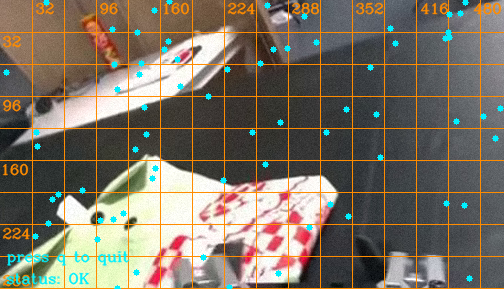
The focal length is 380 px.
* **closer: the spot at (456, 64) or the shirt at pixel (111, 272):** shirt at pixel (111, 272)
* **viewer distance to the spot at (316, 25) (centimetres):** 397.8
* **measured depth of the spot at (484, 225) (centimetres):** 21.4
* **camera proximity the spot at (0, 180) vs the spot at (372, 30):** spot at (0, 180)
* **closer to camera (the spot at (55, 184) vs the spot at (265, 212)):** spot at (265, 212)
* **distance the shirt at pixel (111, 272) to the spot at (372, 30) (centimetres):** 321.4
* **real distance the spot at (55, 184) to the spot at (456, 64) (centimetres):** 60.6
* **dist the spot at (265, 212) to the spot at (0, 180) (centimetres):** 75.6
